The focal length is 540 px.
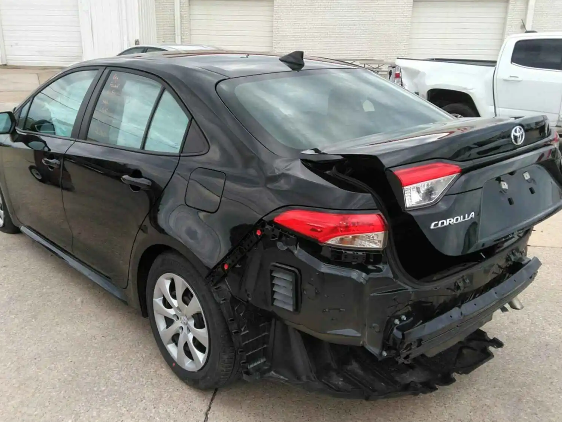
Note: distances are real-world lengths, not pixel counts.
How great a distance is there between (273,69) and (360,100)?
0.53 meters

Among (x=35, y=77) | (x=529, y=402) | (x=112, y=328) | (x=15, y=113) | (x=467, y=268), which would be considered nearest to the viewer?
(x=467, y=268)

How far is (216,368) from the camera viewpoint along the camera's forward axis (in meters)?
2.59

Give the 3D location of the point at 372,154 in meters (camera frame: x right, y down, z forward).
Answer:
(0.36, -0.22, 2.12)

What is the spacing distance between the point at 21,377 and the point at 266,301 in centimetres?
159

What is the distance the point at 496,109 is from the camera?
28.4 feet

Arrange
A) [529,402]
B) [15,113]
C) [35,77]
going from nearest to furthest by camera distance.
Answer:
[529,402], [15,113], [35,77]

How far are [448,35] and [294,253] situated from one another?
1845cm

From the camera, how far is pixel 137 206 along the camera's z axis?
2865 millimetres

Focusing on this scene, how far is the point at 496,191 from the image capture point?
246 centimetres

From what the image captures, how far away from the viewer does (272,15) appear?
19.0 m

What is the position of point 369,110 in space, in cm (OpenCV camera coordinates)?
(50, -57, 306)

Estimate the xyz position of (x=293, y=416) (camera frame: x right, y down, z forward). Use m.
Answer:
(0.06, 1.03, 2.68)

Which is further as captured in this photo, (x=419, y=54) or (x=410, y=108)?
(x=419, y=54)

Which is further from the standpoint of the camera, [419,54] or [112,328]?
[419,54]

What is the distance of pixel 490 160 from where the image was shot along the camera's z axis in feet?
7.91

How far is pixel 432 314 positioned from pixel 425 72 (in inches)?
298

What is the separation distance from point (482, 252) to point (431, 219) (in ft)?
1.45

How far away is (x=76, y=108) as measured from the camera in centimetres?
355

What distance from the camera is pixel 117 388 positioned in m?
2.84

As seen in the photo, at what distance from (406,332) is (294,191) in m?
0.73

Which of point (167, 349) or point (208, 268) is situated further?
point (167, 349)

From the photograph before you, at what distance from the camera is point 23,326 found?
3.39 metres
